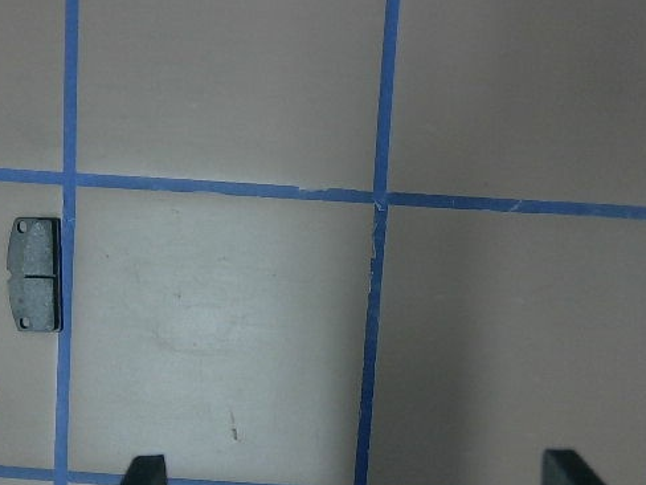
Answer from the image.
Prompt: What's the camera's distance to the point at (187, 78) in centimeters? No need to be exact.
Response: Approximately 46 centimeters.

Prompt: In this photo, does the point at (122, 93) lie less than 27 centimeters from the point the shot was taken from? (Y/N)
Response: N.

Prompt: Guess how far the point at (314, 366) is from the lens. [centimeters] No need to be exact.
Response: Approximately 48 centimeters.

Prompt: At what distance from the camera does the point at (253, 484) appear in centimeters? No need to be exact.
Response: Approximately 49 centimeters.

Prompt: How much distance lies between the point at (342, 5) and the point at (253, 484), point to point in centimeters? No need to be exact.
Response: Approximately 38 centimeters.

Prompt: The point at (342, 5) — depth in centimeters? No need to be exact.
Response: Approximately 46 centimeters.

Prompt: Depth of the point at (220, 371) from the viewer in centimeters? No need to be exact.
Response: Approximately 48 centimeters.

